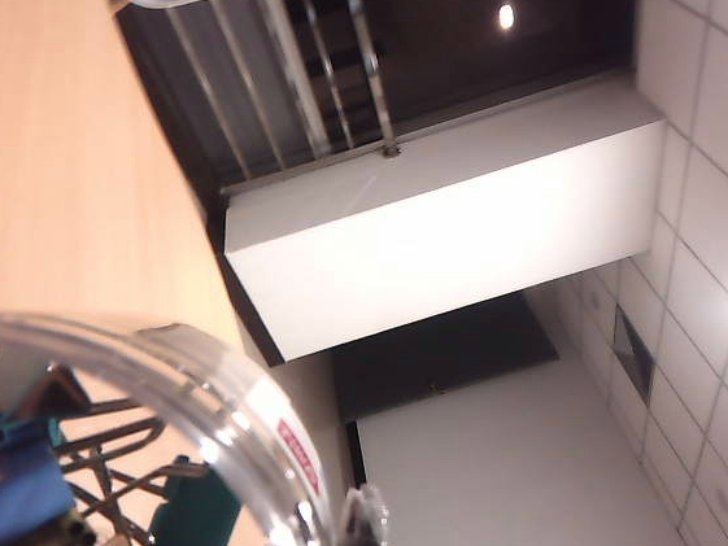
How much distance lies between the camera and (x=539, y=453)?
476.5cm

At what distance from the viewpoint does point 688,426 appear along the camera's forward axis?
11.580ft

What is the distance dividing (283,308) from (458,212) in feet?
3.626

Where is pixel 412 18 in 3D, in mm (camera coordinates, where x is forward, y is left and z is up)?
(3019, -245, 1293)

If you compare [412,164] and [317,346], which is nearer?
[412,164]

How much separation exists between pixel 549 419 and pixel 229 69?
12.181ft

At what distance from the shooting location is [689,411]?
3.459 m

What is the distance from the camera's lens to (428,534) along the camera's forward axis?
179.88 inches

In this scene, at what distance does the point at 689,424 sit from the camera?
351.1 cm

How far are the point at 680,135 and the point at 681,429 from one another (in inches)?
75.30

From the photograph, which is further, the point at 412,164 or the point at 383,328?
the point at 383,328

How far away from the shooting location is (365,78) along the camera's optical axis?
3.112 meters

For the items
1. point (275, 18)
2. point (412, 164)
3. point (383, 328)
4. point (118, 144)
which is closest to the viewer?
point (118, 144)

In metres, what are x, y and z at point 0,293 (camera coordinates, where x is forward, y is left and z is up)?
(0.306, 0.184, -0.011)

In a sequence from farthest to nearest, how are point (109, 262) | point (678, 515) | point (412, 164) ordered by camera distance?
point (678, 515)
point (412, 164)
point (109, 262)

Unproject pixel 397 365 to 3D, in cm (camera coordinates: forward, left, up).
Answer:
(558.6, -32.1, -87.7)

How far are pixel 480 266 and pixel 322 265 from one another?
0.901 m

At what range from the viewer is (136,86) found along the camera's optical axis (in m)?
0.599

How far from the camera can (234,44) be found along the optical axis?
2905 mm

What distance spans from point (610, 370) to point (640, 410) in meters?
0.403

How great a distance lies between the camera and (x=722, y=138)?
2463 mm

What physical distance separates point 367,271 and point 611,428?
2807 mm
